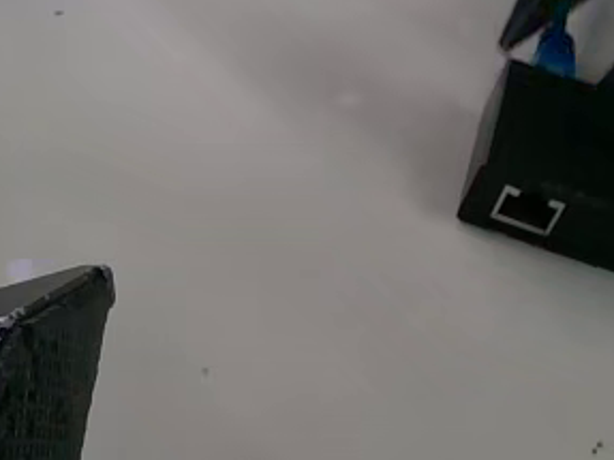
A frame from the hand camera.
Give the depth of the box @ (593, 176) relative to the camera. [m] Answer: 0.195 meters
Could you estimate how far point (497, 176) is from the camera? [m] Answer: 0.193 meters
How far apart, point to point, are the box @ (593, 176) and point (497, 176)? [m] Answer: 0.023 meters
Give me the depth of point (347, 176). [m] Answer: 0.200 meters
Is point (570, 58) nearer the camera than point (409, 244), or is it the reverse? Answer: Point (409, 244)
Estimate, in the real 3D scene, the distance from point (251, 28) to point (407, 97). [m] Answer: 0.047 meters
